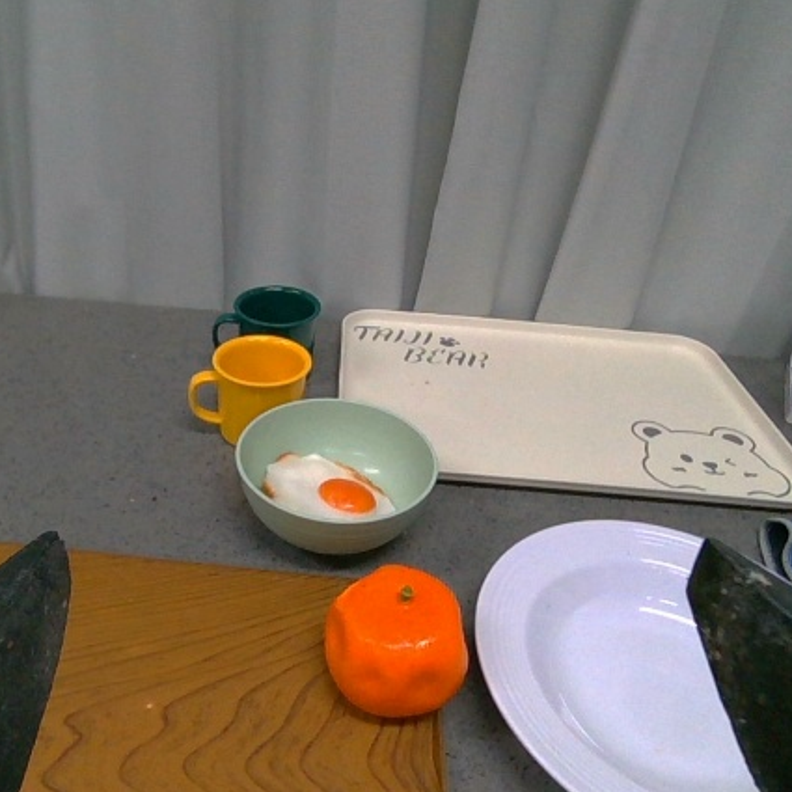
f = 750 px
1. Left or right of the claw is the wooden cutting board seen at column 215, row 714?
The wooden cutting board seen at column 215, row 714? left.
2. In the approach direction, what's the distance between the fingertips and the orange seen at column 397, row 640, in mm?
Roughly 178 millimeters.
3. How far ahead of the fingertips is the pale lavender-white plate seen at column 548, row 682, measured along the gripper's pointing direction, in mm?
201 millimeters forward.
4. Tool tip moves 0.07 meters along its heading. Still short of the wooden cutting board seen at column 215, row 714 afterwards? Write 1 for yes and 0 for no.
1
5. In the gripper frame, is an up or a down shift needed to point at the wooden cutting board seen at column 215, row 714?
Move down.
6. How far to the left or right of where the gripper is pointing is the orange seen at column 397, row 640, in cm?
Probably 3.5 centimeters right.
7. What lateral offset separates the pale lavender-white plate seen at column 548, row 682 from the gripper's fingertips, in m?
Best guess: 0.123 meters right.
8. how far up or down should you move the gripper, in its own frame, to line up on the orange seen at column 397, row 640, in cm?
Move 20.1 centimeters down.
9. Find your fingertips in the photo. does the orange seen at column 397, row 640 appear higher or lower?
In the photo, the orange seen at column 397, row 640 appears lower than the fingertips.
